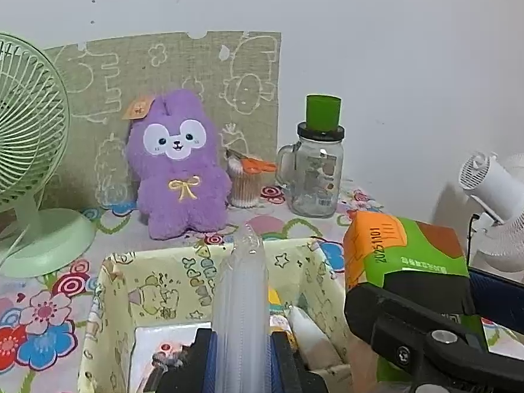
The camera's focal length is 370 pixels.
width across the purple plush toy	0.122 m.
depth reading for the green lid	0.484 m.
